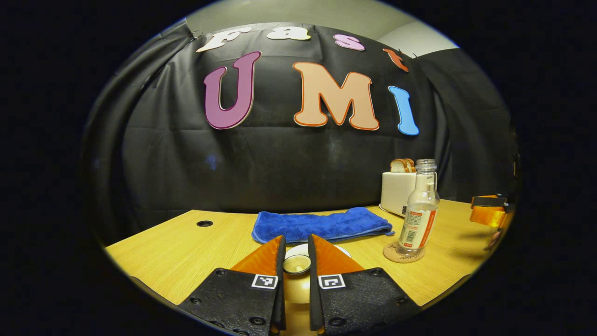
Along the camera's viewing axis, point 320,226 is 30.2 centimeters out.
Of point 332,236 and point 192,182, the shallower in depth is point 332,236.
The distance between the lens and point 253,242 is 28.2 centimeters.
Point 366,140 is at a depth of 49.1 centimeters.
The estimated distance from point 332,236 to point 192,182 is 50.6 centimeters.
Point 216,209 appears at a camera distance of 48.1 centimeters.
